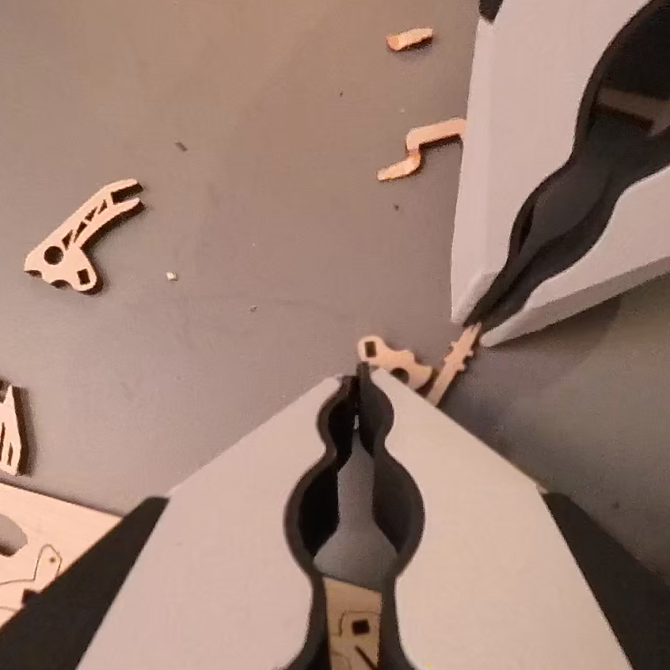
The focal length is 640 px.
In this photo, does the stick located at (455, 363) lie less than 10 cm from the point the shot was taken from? no
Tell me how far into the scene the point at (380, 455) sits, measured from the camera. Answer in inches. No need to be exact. About 4 in.
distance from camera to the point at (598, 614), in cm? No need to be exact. The depth is 7 cm.
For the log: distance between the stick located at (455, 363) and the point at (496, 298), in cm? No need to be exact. I get 2 cm.
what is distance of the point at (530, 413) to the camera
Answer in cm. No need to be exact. Roughly 15 cm from the viewpoint.
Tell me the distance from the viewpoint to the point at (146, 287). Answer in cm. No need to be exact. That's 17 cm.
